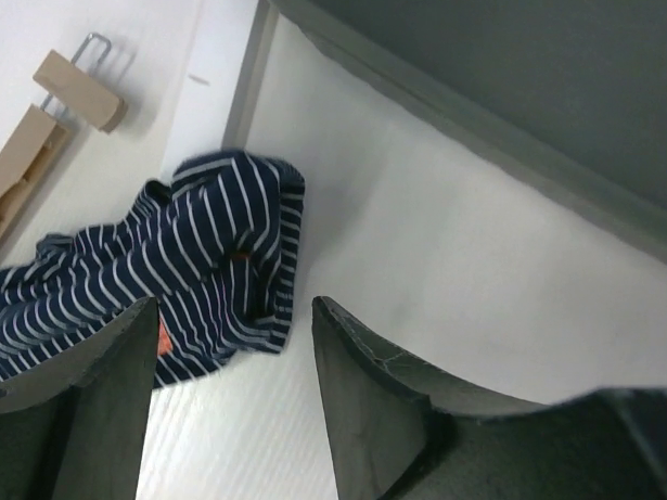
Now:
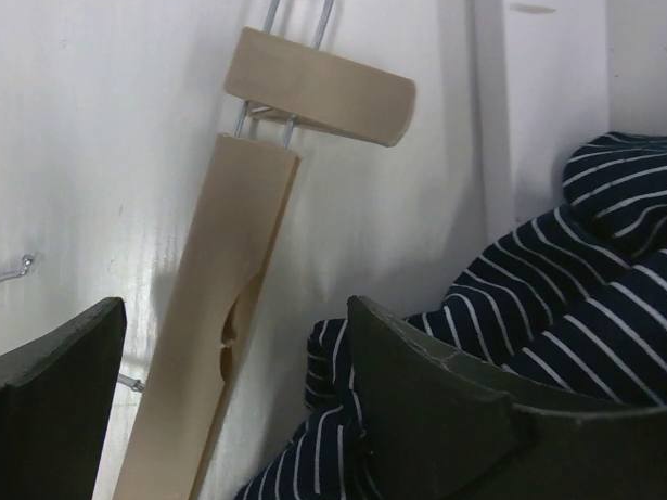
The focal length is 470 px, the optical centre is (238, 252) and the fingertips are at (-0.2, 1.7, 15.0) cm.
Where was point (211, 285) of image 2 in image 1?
out of view
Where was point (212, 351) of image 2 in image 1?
out of view
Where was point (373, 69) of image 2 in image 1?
[102, 87]
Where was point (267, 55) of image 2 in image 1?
[57, 66]
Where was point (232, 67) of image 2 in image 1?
[40, 68]
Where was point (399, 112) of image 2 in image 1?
[105, 110]
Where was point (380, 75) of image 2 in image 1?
[104, 90]
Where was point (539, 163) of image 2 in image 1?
[174, 165]
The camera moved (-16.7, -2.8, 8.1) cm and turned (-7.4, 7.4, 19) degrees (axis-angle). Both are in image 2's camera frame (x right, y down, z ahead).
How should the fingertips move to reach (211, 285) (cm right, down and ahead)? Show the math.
Same point in image 1: out of view, so can't triangulate
Depth: about 15.3 cm
Right of the camera = (x - centre x) * depth / focal length = (211 - 238) * 15.3 / 470 = -0.9 cm
Down from the camera = (y - centre y) * depth / focal length = (285 - 252) * 15.3 / 470 = 1.1 cm
From the fingertips = (right, down, depth) - fingertips = (-0.9, 1.1, 15.3) - (-0.2, 1.7, 15.0) = (-0.7, -0.6, 0.3) cm
Between the fingers? maybe
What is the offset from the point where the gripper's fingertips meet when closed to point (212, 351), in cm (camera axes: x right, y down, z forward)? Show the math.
Same point in image 1: out of view, so can't triangulate
Depth: about 15.3 cm
Right of the camera = (x - centre x) * depth / focal length = (212 - 238) * 15.3 / 470 = -0.8 cm
Down from the camera = (y - centre y) * depth / focal length = (351 - 252) * 15.3 / 470 = 3.2 cm
From the fingertips = (right, down, depth) - fingertips = (-0.8, 3.2, 15.3) - (-0.2, 1.7, 15.0) = (-0.6, 1.5, 0.3) cm
Between the fingers? maybe
